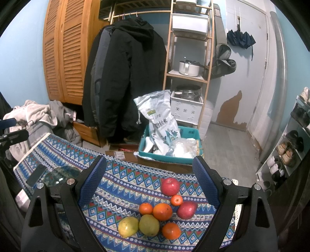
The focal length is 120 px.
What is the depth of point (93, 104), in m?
0.696
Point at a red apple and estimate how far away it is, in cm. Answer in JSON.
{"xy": [170, 186], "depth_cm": 37.0}
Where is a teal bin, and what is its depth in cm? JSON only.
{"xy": [170, 152], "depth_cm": 63.2}
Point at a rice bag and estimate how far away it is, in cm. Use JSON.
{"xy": [160, 120], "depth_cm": 68.7}
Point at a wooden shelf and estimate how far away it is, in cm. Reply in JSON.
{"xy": [186, 77], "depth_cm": 69.9}
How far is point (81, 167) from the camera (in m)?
0.467
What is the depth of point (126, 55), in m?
0.564
